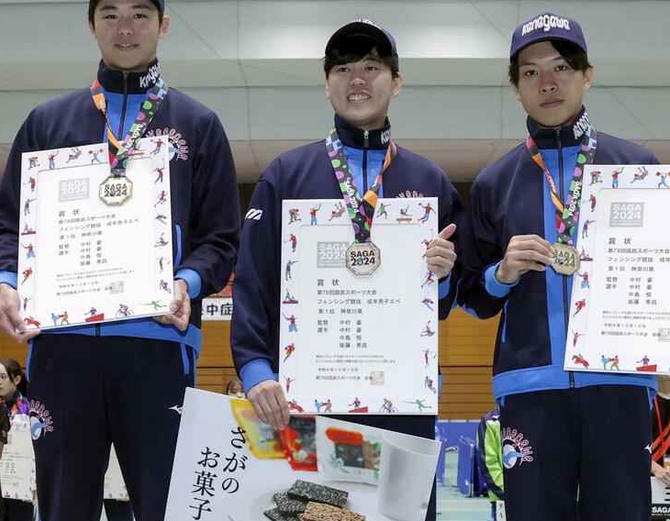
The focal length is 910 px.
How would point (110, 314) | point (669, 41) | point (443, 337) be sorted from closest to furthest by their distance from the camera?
point (110, 314)
point (669, 41)
point (443, 337)

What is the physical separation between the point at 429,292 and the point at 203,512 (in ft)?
2.55

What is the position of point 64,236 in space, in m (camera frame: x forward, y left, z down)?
(2.34, 0.69, -0.06)

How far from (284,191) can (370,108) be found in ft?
1.07

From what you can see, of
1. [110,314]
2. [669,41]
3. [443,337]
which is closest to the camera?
[110,314]

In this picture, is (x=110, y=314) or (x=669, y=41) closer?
(x=110, y=314)

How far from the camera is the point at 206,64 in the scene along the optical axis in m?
11.7

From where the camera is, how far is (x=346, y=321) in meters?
2.31

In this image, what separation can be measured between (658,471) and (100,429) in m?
3.73

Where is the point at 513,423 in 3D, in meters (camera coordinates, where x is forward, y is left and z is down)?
(2.39, -0.47, 0.43)

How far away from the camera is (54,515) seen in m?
2.28

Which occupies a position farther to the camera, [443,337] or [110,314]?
[443,337]

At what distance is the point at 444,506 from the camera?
9731mm

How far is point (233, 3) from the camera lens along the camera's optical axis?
11.5 meters

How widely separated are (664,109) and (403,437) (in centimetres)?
1174

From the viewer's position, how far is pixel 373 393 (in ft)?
7.41

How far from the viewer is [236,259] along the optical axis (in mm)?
2541

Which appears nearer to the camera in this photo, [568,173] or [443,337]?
[568,173]

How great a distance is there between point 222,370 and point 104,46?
13.8 m

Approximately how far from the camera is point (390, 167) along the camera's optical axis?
2.50m

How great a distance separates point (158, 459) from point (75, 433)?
213 millimetres

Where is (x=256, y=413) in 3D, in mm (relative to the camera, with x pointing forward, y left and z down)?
(2282, 195, 380)

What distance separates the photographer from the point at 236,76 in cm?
1235
